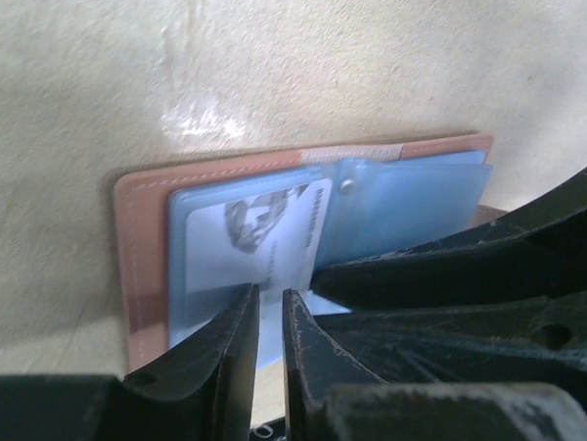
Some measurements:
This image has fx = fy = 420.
**Give the 3D distance separating point (502, 122) and point (336, 24).**
11.3 centimetres

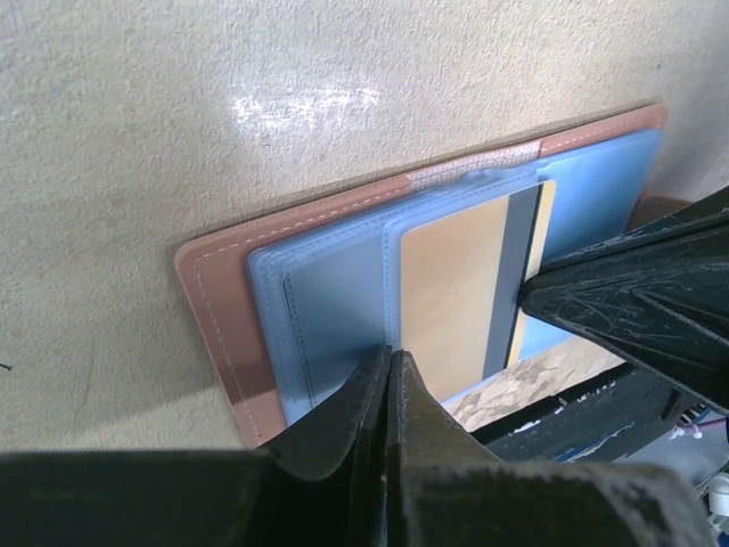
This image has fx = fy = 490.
**Give the 3D distance separating point (697, 137) and point (623, 51).**
7.1 centimetres

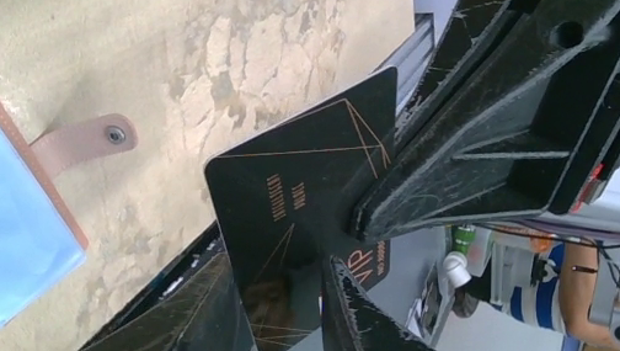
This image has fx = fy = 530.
**Give the 3D distance separating point (364, 304) and point (60, 315).**
24.0 centimetres

